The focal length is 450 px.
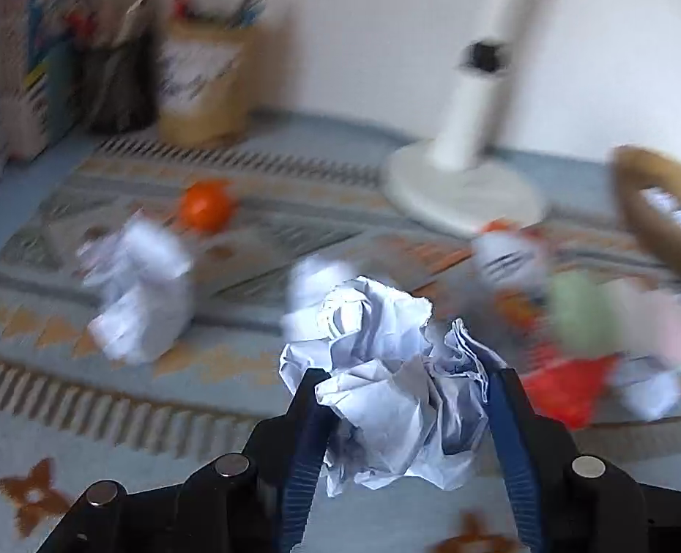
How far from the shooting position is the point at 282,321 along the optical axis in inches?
9.93

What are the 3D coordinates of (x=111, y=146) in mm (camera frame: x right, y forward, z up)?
(-225, 382, 121)

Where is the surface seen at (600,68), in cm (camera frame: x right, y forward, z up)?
(28.2, 40.1, 23.4)

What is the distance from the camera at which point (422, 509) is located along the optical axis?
0.176 m

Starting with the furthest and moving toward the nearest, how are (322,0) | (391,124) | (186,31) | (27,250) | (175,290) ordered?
(391,124), (322,0), (186,31), (27,250), (175,290)

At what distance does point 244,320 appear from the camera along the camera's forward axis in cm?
24.9

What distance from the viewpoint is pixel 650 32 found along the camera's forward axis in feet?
1.186

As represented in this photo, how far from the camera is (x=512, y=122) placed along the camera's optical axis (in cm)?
45.7

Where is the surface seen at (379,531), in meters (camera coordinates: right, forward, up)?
(0.013, 0.166, -0.106)

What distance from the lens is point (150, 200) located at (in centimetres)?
32.2

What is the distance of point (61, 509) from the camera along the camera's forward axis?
14.5 cm

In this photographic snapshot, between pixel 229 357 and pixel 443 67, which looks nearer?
pixel 229 357

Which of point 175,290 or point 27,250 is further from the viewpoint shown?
point 27,250

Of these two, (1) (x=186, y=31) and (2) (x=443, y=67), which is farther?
(2) (x=443, y=67)

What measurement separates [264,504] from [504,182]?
39.7cm

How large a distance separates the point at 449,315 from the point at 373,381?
0.590 feet

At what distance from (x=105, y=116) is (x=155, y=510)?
0.425 m

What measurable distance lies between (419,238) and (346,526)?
0.738 ft

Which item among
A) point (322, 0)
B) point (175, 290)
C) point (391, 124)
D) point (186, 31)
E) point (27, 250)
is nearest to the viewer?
point (175, 290)

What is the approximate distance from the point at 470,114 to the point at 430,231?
123 mm

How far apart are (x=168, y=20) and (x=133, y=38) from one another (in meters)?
0.048

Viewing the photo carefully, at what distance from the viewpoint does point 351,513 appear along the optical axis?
0.171 m

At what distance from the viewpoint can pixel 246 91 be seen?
1.262ft
